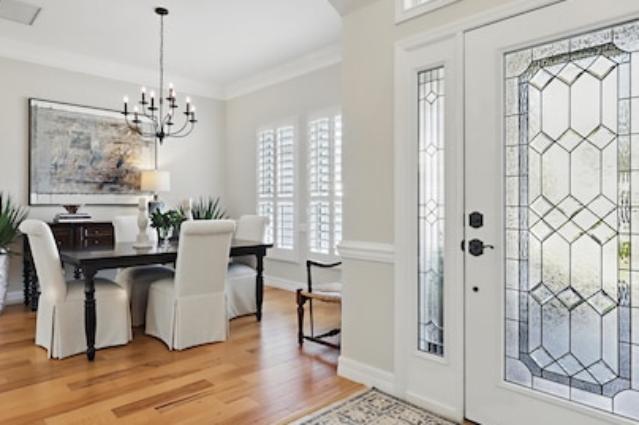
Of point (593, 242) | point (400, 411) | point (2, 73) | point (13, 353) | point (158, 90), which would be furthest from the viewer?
point (158, 90)

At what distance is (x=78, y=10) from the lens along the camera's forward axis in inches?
146

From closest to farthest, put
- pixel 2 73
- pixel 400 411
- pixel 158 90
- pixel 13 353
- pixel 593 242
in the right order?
pixel 593 242
pixel 400 411
pixel 13 353
pixel 2 73
pixel 158 90

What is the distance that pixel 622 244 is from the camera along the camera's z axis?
1.93 meters

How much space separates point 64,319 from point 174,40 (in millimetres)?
2997

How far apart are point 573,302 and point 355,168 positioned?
134 cm

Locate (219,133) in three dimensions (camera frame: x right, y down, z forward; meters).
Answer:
(-1.50, -1.17, 6.38)

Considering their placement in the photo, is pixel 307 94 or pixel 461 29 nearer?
pixel 461 29

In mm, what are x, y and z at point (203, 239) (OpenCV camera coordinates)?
(-880, 198, 3258)

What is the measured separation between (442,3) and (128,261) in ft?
8.56

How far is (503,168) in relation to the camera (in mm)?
2211

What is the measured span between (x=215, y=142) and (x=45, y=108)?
7.57ft

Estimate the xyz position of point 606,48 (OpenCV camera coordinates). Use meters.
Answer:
(1.16, -0.68, 1.93)

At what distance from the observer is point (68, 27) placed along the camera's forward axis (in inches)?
160

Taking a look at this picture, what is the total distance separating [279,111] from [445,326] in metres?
3.96

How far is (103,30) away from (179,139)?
1898 millimetres

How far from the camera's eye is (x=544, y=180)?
211 centimetres

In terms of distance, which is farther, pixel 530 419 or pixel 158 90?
pixel 158 90

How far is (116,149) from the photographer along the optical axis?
5.21 metres

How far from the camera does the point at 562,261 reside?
208 centimetres

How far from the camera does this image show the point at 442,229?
247 cm

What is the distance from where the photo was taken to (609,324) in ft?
6.44

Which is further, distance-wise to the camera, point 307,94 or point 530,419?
point 307,94
